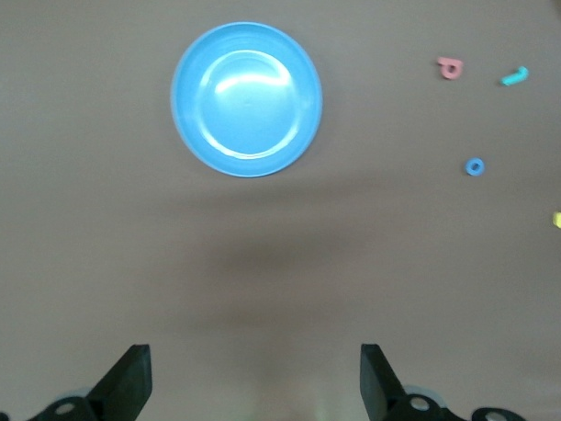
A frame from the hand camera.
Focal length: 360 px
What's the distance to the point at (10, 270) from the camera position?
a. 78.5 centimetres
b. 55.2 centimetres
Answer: b.
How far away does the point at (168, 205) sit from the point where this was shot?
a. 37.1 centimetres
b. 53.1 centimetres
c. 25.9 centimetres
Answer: b.
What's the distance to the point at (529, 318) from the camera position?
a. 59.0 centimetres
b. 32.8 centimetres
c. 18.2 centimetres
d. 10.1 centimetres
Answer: a.
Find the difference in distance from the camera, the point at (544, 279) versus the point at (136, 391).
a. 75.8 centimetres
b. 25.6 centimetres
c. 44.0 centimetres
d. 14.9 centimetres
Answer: c.
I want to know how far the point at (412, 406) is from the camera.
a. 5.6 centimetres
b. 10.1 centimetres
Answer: b.
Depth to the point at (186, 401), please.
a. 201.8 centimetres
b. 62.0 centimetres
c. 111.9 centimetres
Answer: b.
